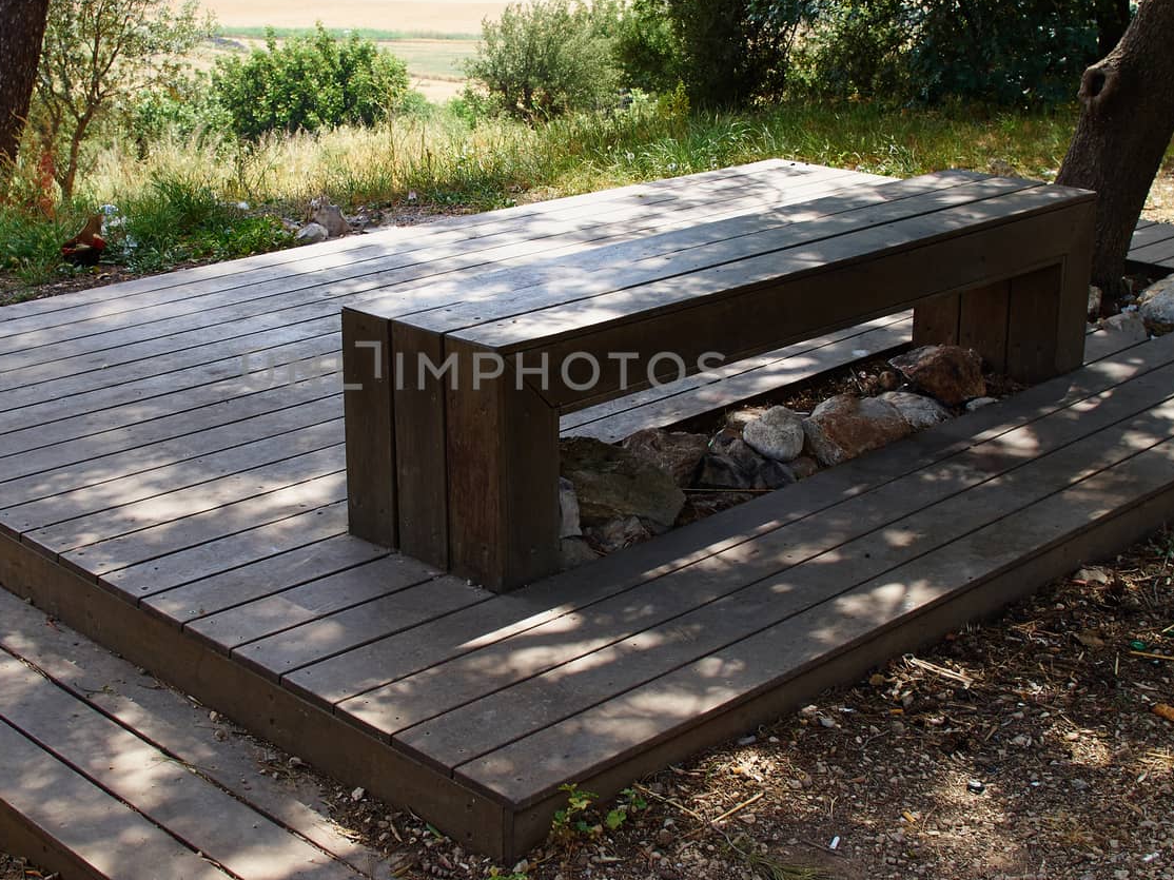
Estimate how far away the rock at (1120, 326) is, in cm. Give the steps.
Edges: (1098, 322), (1148, 337)
Actual size ≈ 16.7 cm
Size in pixels = √((1148 - 1098)² + (337 - 322)²) = 52 px
Focal length ≈ 1420 px
Depth = focal length × actual size / size in pixels = 1420 × 16.7 / 52 = 456.0 cm
